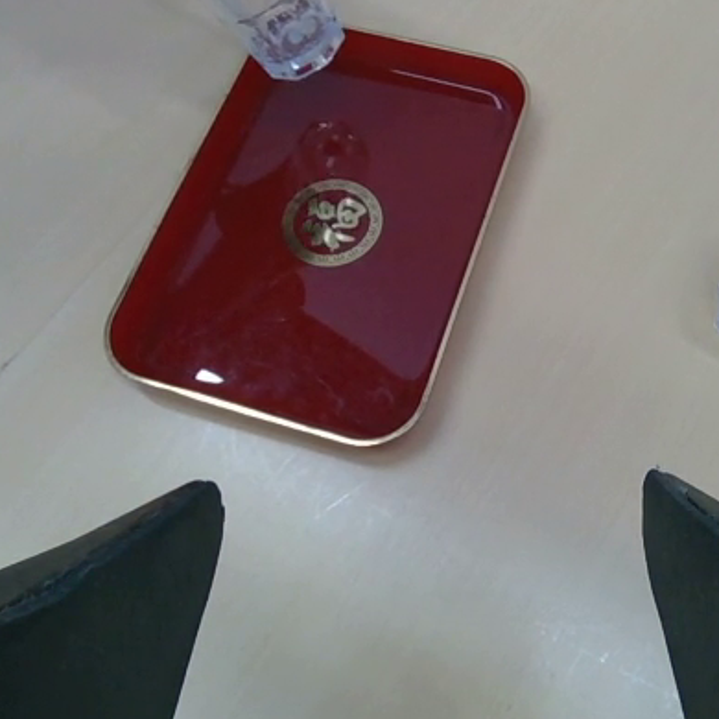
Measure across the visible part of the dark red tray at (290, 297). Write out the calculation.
Physical span ≈ 16.3 cm
Opposite edges: (187, 176), (466, 271)
Span in pixels = √((466 - 187)² + (271 - 176)²) = 295 px
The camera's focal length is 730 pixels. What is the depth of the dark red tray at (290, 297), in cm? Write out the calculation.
Distance from the camera = focal length × physical span / span in pixels = 730 × 16.3 / 295 = 40.3 cm
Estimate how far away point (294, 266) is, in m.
0.386
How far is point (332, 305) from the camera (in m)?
0.377
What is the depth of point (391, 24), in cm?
44.7
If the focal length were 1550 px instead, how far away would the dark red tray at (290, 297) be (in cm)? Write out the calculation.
Distance from the camera = focal length × physical span / span in pixels = 1550 × 16.3 / 295 = 85.6 cm
